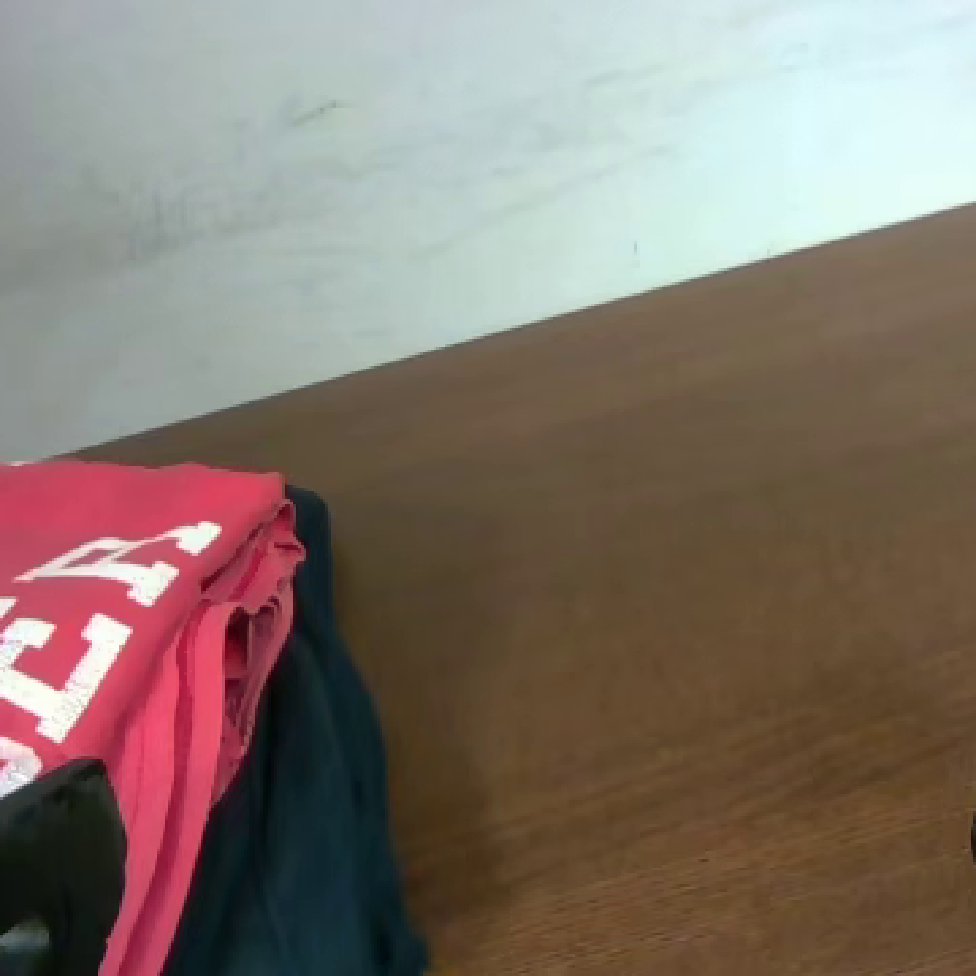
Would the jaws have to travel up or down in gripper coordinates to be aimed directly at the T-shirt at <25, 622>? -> down
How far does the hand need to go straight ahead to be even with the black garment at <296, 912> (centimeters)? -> 8.4cm
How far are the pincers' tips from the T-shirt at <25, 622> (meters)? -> 0.199m
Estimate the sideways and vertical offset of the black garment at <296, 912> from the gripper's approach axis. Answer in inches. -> 2.6in left / 4.9in down
